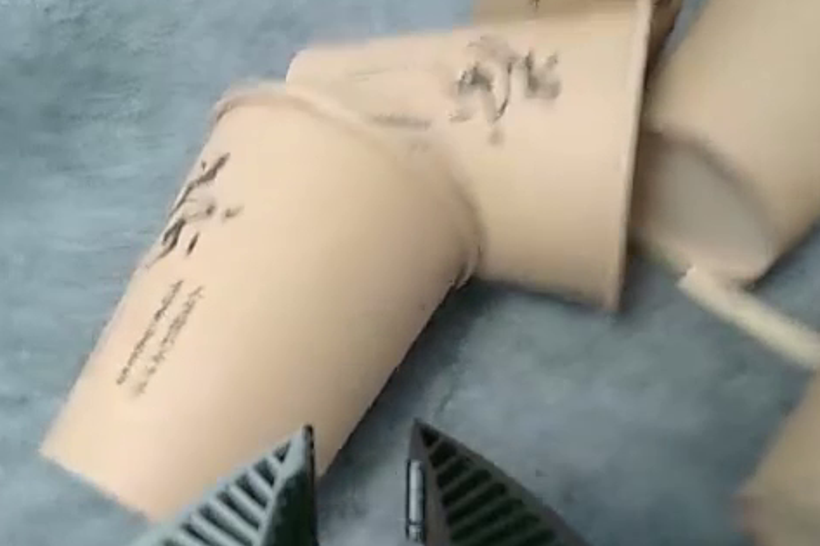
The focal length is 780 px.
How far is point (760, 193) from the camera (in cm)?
17.5
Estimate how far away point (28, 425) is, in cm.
19.3
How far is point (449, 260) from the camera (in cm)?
17.0
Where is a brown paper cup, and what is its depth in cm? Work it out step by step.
Pixel: (305, 253)
Edge pixels: (144, 259), (384, 384)
Span in pixels = √((384 - 144)² + (384 - 259)²) = 271 px
Physical span ≈ 5.5 cm
Depth = focal length × physical span / span in pixels = 780 × 5.5 / 271 = 15.8 cm
